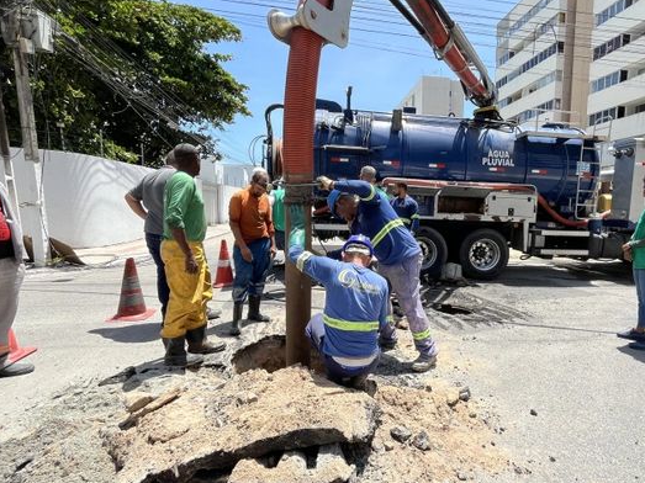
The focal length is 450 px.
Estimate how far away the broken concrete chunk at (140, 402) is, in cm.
266.2
